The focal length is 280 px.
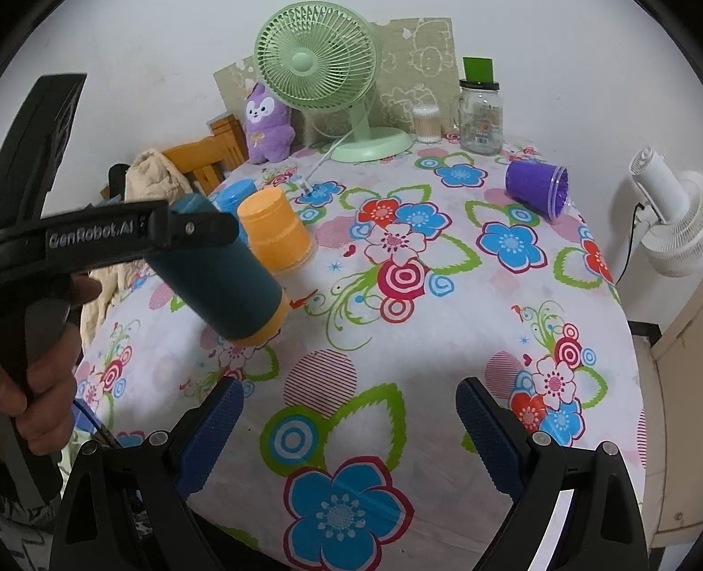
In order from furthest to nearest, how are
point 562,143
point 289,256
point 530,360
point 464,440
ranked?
point 562,143 > point 289,256 > point 530,360 > point 464,440

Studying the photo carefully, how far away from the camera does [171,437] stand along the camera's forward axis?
6.4 centimetres

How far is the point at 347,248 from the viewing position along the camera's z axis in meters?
0.309

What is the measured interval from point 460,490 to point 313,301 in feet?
0.677

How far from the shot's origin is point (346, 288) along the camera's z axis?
0.269 metres

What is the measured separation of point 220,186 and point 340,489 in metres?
0.660

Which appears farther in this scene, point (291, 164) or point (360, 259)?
point (291, 164)

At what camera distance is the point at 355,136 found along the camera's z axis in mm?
507

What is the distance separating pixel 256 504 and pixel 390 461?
10.3 cm

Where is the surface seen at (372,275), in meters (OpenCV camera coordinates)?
(0.020, -0.010, 0.273)

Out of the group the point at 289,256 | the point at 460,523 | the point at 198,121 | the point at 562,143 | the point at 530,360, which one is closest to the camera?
the point at 460,523

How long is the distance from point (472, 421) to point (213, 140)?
0.852 metres

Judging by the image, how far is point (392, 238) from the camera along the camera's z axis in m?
0.300

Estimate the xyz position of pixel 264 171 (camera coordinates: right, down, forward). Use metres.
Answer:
(-0.192, -0.257, 0.565)

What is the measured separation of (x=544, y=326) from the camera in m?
0.192

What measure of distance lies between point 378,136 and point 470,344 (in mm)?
475

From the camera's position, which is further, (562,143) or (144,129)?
(144,129)

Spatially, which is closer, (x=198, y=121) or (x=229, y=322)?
(x=229, y=322)

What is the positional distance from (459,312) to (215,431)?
0.659 feet

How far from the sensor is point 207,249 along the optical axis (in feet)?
0.455

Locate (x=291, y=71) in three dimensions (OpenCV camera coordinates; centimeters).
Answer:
(-9.4, -34.5, 33.9)

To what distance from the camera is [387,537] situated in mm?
117

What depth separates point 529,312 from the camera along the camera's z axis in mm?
205
